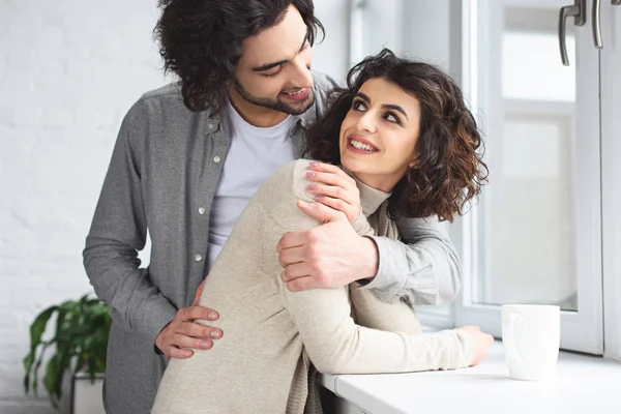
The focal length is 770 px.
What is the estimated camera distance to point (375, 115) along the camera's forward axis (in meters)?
1.32

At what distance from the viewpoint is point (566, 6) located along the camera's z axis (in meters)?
1.52

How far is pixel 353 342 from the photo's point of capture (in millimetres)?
1142

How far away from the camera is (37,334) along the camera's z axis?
2.79 meters

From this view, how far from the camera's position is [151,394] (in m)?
1.69

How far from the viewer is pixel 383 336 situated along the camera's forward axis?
118 centimetres

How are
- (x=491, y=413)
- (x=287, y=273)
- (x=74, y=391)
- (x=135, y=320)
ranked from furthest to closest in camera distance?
1. (x=74, y=391)
2. (x=135, y=320)
3. (x=287, y=273)
4. (x=491, y=413)

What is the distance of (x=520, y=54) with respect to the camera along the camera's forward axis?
6.43 feet

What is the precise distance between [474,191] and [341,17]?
2.18 meters

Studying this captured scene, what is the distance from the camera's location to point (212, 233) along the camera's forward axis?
1.65m

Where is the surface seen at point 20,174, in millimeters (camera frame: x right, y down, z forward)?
(-1150, -129, 3064)

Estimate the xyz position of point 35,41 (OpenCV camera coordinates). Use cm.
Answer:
(-110, -66, 309)

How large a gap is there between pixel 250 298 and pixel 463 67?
1.25 metres

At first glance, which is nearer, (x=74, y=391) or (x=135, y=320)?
(x=135, y=320)

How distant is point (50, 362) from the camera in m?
2.82

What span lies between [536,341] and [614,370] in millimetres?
323

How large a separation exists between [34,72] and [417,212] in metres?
2.21

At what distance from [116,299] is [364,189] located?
0.61 meters

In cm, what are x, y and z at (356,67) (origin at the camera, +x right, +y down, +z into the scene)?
(9, -27, 151)

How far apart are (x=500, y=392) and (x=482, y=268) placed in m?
1.16

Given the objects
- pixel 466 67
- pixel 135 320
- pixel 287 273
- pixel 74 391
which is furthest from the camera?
pixel 74 391

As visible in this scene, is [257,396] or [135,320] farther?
[135,320]

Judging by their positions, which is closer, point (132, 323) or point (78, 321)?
point (132, 323)
